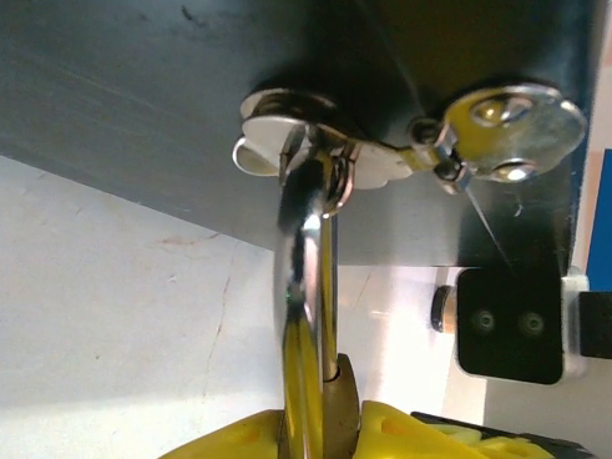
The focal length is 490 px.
Looking through the camera, the point at (474, 432) is about 6.4 in away.
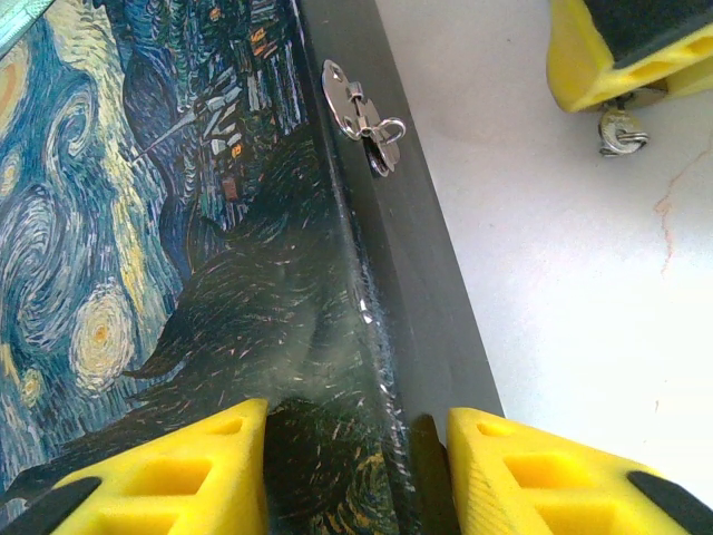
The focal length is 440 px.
Looking through the camera, the point at (372, 171) is about 4.4 in away.
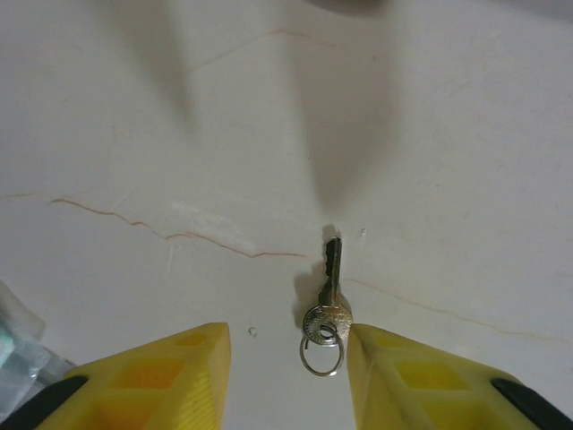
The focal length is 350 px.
Looking through the camera, the point at (306, 133) is about 4.0 in away.
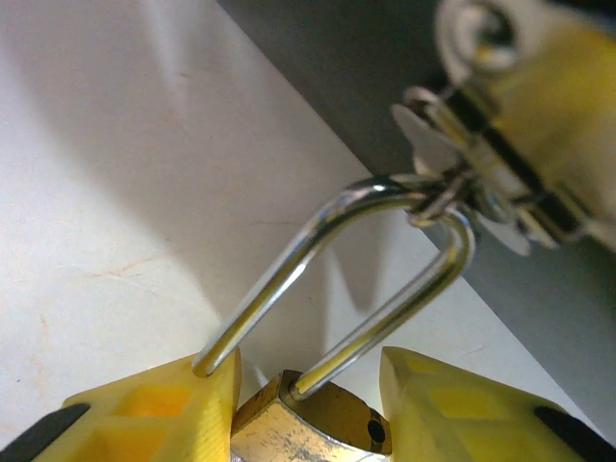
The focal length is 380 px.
Looking through the camera, the point at (341, 435) is about 3.3 in away.
